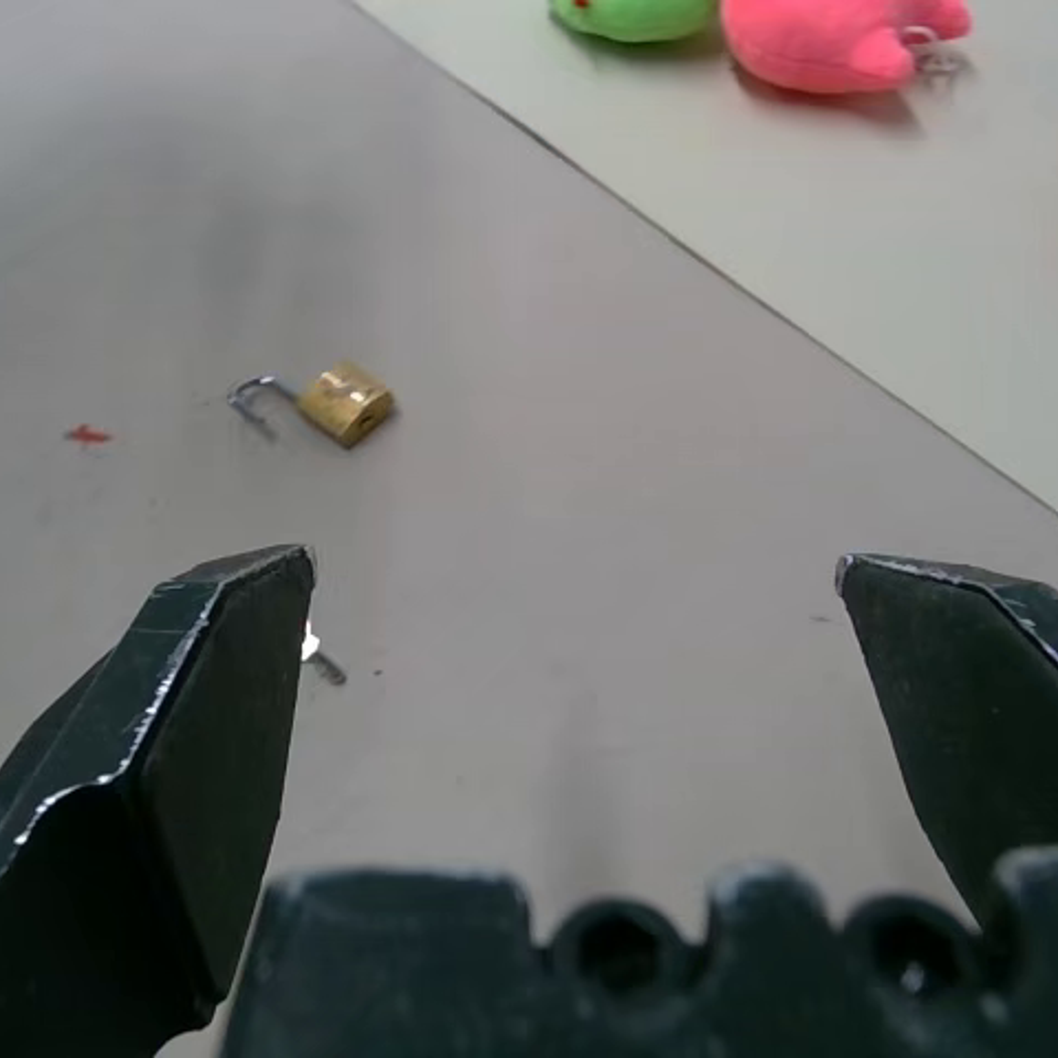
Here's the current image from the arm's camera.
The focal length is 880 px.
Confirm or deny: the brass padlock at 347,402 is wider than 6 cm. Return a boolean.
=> False
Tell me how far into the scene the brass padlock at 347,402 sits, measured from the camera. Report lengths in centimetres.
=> ~26.6 cm.
